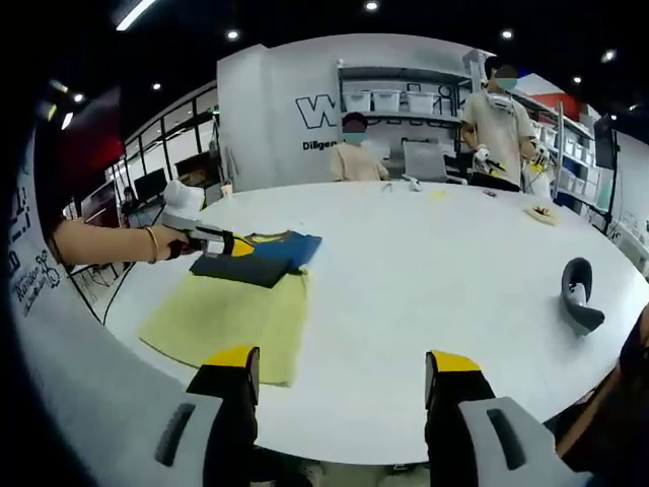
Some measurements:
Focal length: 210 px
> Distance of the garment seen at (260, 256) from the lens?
That's 20.3 in.
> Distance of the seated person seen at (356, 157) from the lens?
That's 64.6 in.
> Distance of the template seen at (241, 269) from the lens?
That's 18.7 in.
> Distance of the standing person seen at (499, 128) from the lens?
That's 32.9 in.
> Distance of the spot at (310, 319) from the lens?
That's 13.5 in.
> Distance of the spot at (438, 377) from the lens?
That's 3.0 in.
